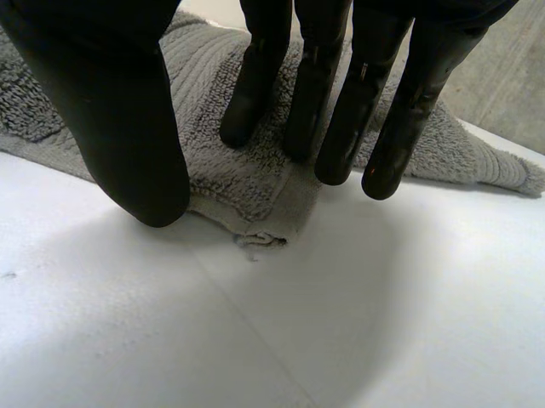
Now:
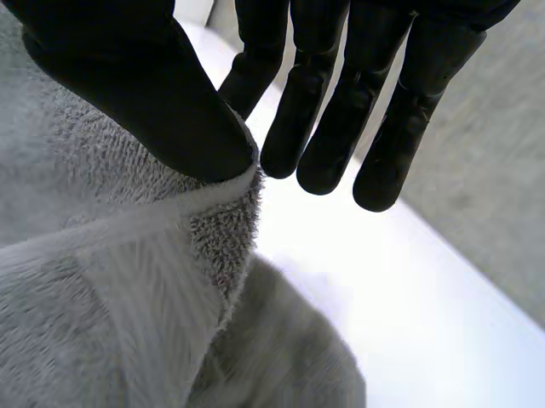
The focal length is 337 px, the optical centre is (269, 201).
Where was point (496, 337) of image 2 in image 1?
out of view
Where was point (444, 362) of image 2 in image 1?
out of view
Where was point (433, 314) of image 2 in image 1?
out of view
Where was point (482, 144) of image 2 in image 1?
out of view
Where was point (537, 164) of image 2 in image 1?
out of view
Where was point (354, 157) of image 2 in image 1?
[479, 127]
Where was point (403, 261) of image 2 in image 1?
out of view
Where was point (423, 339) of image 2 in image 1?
out of view
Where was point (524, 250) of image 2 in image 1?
out of view
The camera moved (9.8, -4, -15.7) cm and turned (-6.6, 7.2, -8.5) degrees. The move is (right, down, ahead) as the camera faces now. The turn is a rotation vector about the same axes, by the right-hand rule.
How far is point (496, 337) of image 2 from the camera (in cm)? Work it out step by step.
Match in image 1: out of view, so can't triangulate
Depth by eye ≈ 44.7 cm
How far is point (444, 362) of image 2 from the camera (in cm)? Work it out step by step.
Match in image 1: out of view, so can't triangulate
Depth by eye ≈ 36.1 cm
